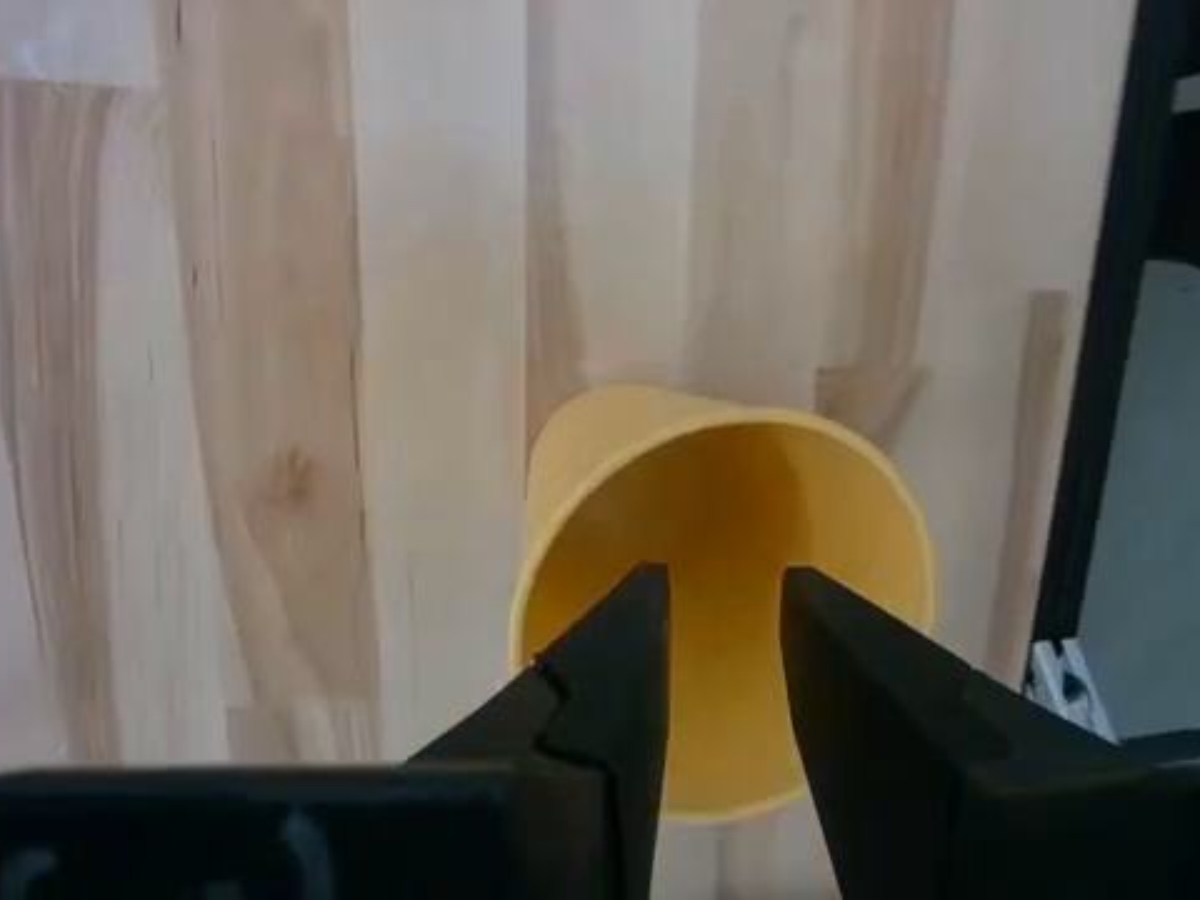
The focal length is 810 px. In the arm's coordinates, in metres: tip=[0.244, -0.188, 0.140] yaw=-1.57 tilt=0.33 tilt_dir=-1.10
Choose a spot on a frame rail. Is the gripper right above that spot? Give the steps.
Frame rail: at (1111, 376)
Going straight down, the gripper lands at: (564, 445)
Offset right in the picture ≈ 0.196 m
Offset up in the picture ≈ 0.012 m
Picture right, in the arm's axes = (cos(yaw), sin(yaw)) = (cos(-1.57), sin(-1.57)) = (0.001, -1.000)
Picture up, in the arm's axes = (-sin(yaw), cos(yaw)) = (1.000, 0.001)
Move = offset right · picture right + offset up · picture up = 0.196 · (0.001, -1.000) + 0.012 · (1.000, 0.001) = (0.012, -0.196) m
New position = tip + move = (0.244, -0.188) + (0.012, -0.196) = (0.256, -0.384) m
Length of the move = √(0.012² + (-0.196)²) = 0.196 m
Lined up (within 0.02 m)? 0.196 ≥ 0.02, so no
